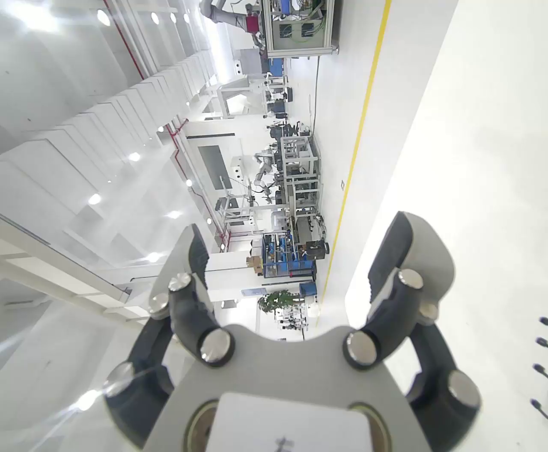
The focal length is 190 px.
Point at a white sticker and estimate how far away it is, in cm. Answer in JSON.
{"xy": [248, 423], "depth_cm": 4.3}
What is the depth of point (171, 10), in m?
5.03
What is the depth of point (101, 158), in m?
3.84
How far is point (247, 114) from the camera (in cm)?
602.0
